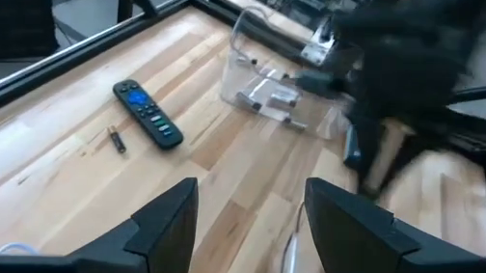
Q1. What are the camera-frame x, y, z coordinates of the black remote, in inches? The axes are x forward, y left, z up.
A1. (17.4, 3.7, 0.6)

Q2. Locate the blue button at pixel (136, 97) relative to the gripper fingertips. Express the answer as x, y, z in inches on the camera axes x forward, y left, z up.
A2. (14.2, 5.8, 3.2)

